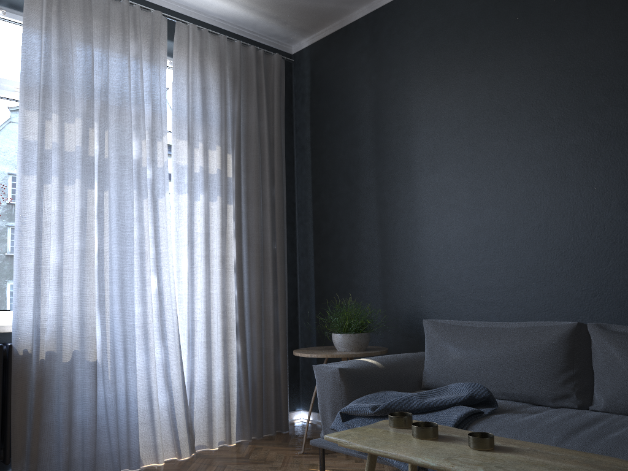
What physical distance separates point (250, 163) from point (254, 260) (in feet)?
2.27

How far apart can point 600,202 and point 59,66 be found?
2.95 meters

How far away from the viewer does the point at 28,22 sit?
2.96 m

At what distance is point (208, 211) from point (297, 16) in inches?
64.0

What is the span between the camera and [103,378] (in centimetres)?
301

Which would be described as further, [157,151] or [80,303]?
[157,151]

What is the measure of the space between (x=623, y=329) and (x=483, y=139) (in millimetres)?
1326

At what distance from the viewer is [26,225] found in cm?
284

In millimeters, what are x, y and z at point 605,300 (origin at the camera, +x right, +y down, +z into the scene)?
(1410, 274, 2634)

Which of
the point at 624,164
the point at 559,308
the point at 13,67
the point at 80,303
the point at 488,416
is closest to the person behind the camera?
the point at 488,416

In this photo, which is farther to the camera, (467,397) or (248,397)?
(248,397)

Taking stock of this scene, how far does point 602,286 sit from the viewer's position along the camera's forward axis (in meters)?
2.64

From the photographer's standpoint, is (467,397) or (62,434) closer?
(467,397)

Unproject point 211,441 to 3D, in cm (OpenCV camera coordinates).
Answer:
(-64, 125, 343)

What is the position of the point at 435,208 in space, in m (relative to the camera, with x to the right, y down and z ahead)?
(0.75, -0.22, 3.38)

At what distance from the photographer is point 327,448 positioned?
8.68 ft

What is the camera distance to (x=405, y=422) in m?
1.59

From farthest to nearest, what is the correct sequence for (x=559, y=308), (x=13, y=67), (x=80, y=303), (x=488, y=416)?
(x=13, y=67) → (x=80, y=303) → (x=559, y=308) → (x=488, y=416)

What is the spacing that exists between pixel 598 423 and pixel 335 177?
8.09ft

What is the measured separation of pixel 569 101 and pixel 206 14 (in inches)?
100

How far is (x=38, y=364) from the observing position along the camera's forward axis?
110 inches

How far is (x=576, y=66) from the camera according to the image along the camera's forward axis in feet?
9.14

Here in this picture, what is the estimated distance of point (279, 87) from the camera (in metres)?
4.08
